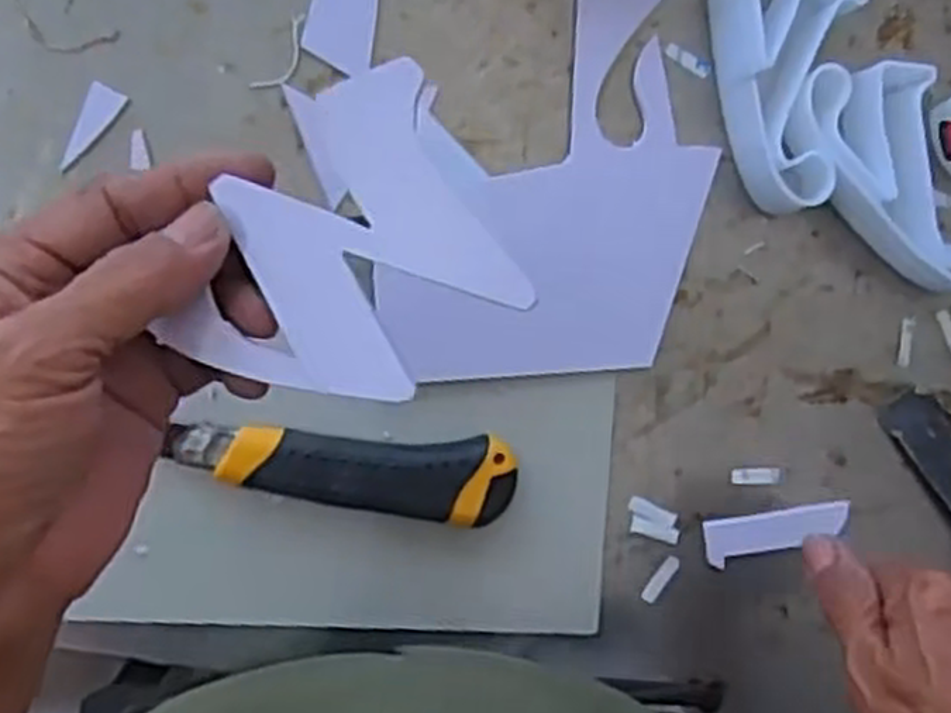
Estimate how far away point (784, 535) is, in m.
0.554
